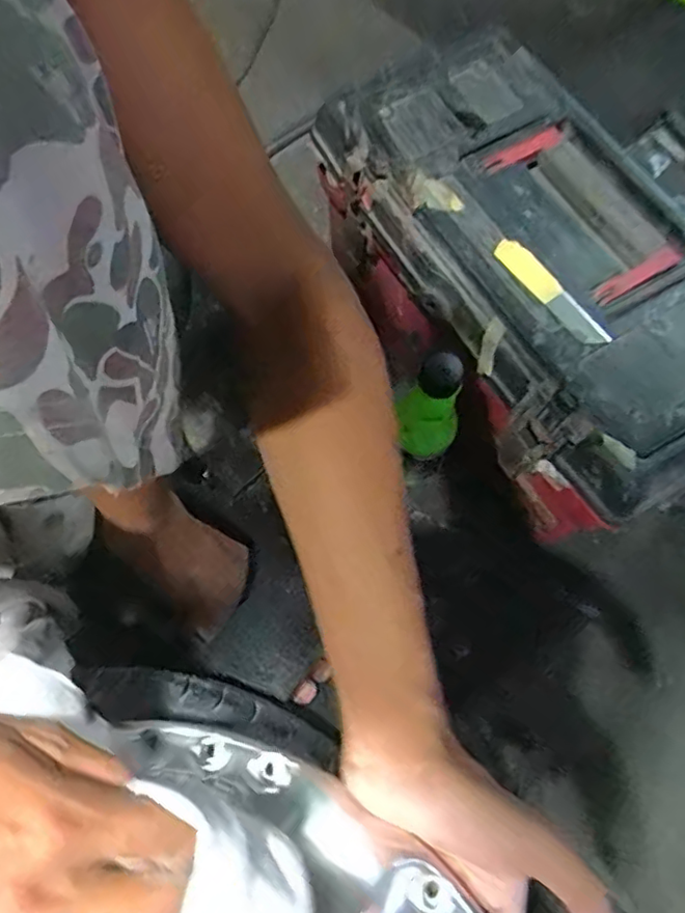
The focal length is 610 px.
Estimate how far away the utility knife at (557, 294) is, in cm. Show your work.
Opposite edges: (499, 241), (602, 344)
Actual span parallel to the image plane ≈ 10.3 cm
Apparent span = sqrt((602 - 499)^2 + (344 - 241)^2) = 146 px
Depth = focal length * actual span / apparent span = 610 * 10.3 / 146 = 43.0 cm
